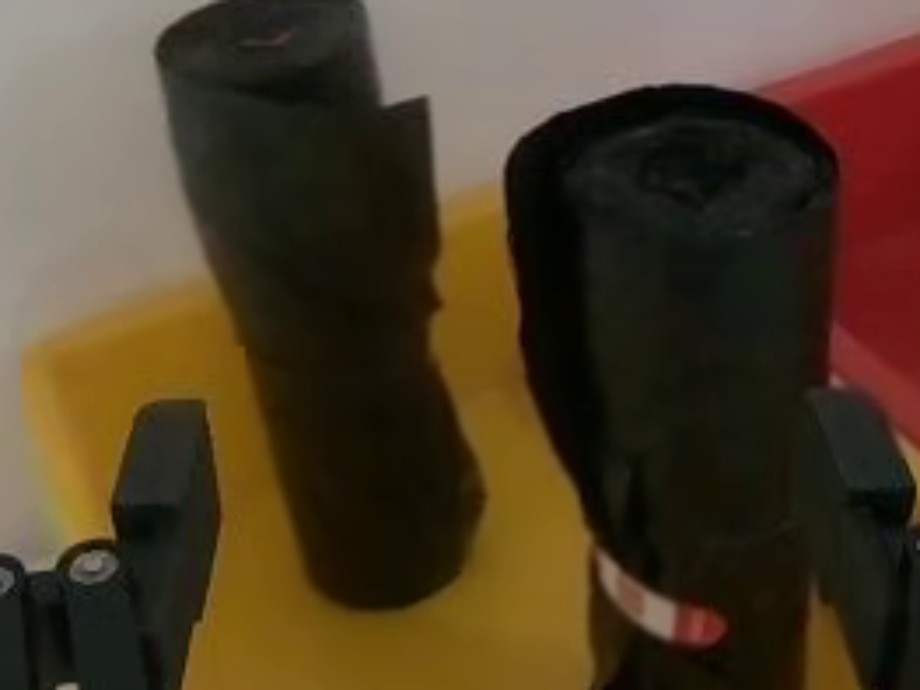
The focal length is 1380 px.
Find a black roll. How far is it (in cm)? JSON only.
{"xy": [309, 187], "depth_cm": 28.8}
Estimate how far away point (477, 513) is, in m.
0.377
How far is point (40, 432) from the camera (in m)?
0.352
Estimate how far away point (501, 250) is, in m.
0.411
